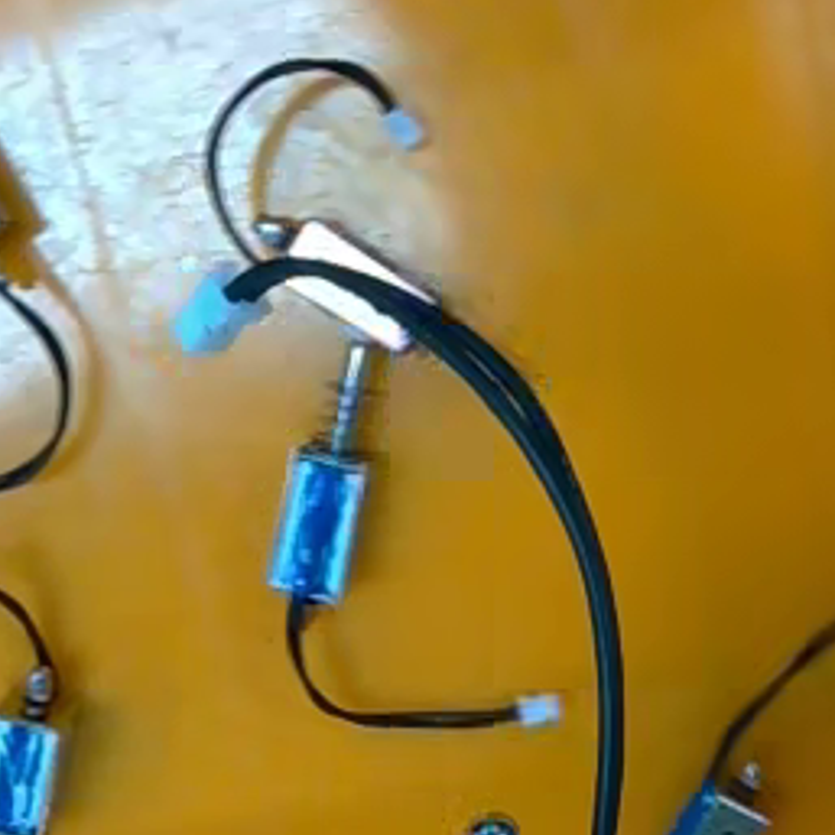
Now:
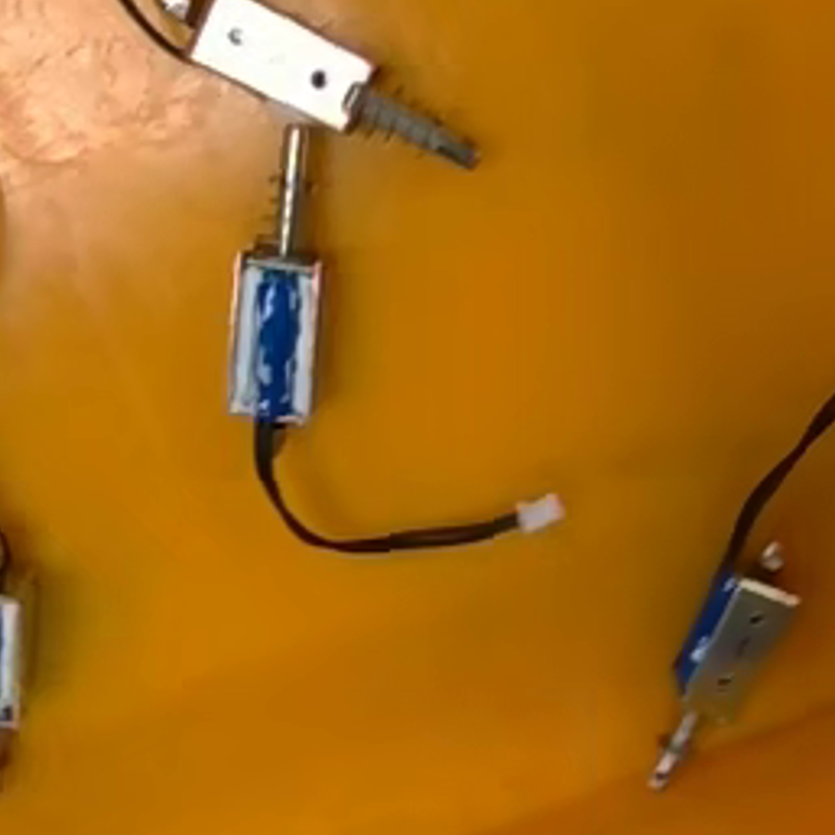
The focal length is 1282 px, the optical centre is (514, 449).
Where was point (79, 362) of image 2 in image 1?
[145, 524]
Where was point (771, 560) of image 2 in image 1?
[751, 779]
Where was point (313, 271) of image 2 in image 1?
[359, 470]
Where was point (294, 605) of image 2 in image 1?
[305, 767]
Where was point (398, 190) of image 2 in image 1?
[444, 406]
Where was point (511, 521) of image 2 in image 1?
[511, 714]
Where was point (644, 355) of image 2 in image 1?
[650, 577]
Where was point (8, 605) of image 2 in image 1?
[49, 735]
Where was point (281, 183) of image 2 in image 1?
[338, 390]
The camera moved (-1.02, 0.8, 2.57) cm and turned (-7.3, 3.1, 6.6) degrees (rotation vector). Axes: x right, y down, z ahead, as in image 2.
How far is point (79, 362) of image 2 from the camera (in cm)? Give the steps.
In image 1: (145, 524)
Lens distortion: small
With the camera's turn undone = (145, 524) rotated by (7.3, -3.1, -6.6) degrees = (71, 407)
Disparity in y = 407 - 362 = 45 px
Pixels from centre = 407 - 449 = -42 px
Depth = (focal length · move down - pixels from centre · move ahead) / disparity = (1282 · 0.8 - (-42) · 2.57) / 45 = (1025.6 - (-107.94)) / 45 = 1133.54 / 45 = 25.2 cm
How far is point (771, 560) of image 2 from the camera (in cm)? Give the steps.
In image 1: (751, 779)
Lens distortion: small
With the camera's turn undone = (751, 779) rotated by (7.3, -3.1, -6.6) degrees = (701, 583)
Disparity in x = 701 - 771 = -70 px
Pixels from centre = 701 - 514 = 187 px
Depth = (focal length · move right - pixels from centre · move ahead) / disparity = (1282 · (-1.02) - 187 · 2.57) / (-70) = (-1307.64 - 480.59) / (-70) = -1788.23 / (-70) = 25.5 cm
